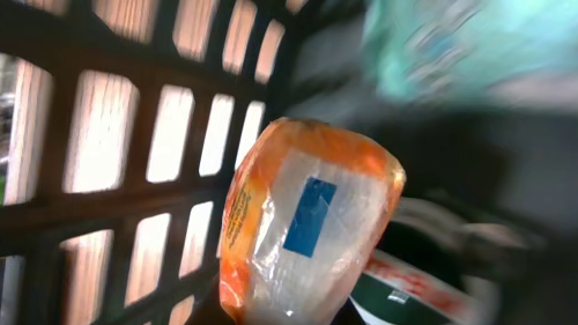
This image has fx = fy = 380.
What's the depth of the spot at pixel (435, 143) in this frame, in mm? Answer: 144
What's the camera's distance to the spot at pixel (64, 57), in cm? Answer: 6.3
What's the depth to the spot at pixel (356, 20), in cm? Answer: 14.3
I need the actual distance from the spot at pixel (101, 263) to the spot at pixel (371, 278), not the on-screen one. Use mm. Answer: 89
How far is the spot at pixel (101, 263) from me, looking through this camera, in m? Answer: 0.085
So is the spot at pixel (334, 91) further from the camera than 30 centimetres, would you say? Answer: no
